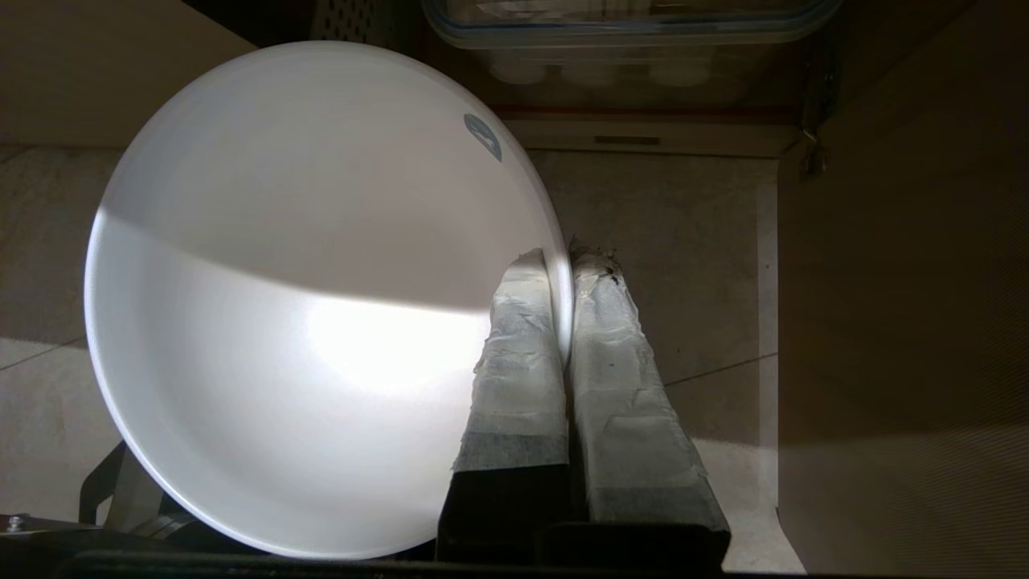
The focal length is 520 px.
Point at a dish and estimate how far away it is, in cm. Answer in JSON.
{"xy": [305, 305], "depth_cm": 15.8}
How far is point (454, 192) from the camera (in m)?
0.147
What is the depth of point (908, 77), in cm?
29.8
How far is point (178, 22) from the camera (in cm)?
27.8
